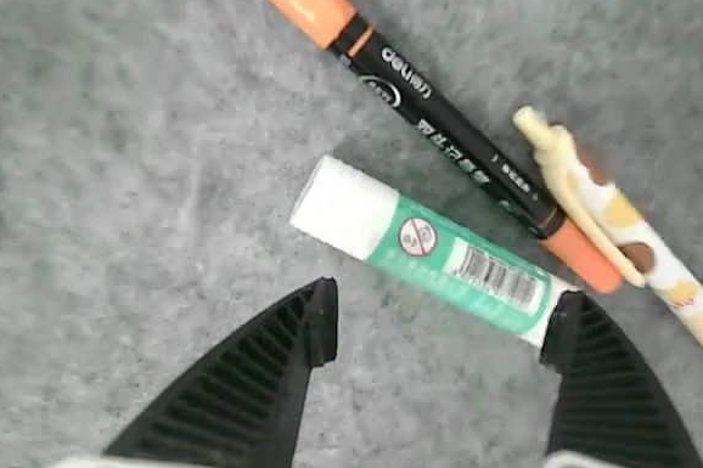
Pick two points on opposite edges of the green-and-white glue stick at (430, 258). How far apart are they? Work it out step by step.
True size: about 1.9 cm
Edge pixels: (417, 285), (450, 220)
Size in the image = sqrt((450 - 417)^2 + (285 - 220)^2) = 73 px
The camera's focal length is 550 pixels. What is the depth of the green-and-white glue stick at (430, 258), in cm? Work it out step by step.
Distance from the camera = focal length * true size / size in the image = 550 * 1.9 / 73 = 14.3 cm
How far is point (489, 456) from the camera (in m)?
0.18
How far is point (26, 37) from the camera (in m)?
0.14
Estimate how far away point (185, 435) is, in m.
0.08
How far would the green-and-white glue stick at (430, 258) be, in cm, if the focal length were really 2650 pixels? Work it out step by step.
Distance from the camera = focal length * true size / size in the image = 2650 * 1.9 / 73 = 69.0 cm
